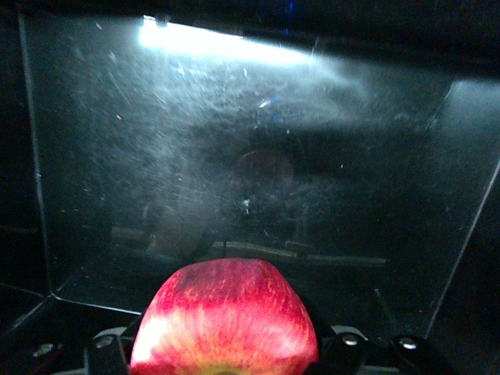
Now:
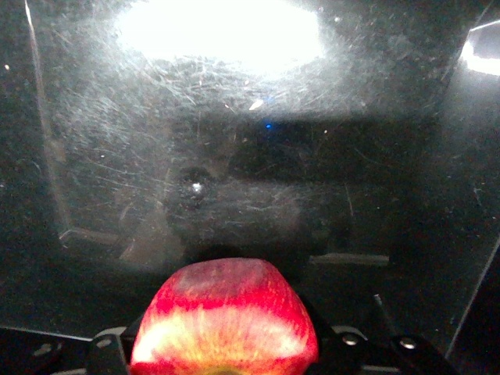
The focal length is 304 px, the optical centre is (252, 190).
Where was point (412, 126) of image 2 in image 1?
[403, 163]
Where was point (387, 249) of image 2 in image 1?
[384, 253]
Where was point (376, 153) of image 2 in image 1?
[377, 181]
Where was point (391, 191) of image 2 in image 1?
[387, 208]
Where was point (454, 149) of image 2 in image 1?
[432, 180]
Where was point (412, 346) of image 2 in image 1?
on the gripper
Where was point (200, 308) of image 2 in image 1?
moved
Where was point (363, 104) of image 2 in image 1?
[369, 148]
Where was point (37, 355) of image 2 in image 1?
on the gripper
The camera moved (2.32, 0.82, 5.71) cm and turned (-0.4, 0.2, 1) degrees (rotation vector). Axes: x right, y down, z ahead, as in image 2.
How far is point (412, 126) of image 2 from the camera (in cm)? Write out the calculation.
Match in image 1: (403, 163)
Lens distortion: small
With the camera's turn undone = (403, 163) rotated by (0.4, -0.2, -1) degrees = (401, 158)
Disparity in y = 158 − 126 = 32 px
Pixels from centre = 158 − 190 = -32 px
Depth = (focal length × move down − pixels from centre × move ahead) ÷ disparity = (304 × 0.82 − (-32) × 5.71) ÷ 32 = (249.28 − (-182.72)) ÷ 32 = 432 ÷ 32 = 13.5 cm
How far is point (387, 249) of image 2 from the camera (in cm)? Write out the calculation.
Match in image 1: (384, 253)
Lens distortion: small
With the camera's turn undone = (384, 253) rotated by (0.4, -0.2, -1) degrees = (384, 248)
Disparity in x = 384 − 387 = -3 px, too small to triangulate
Estimated depth ≈ 15.1 cm
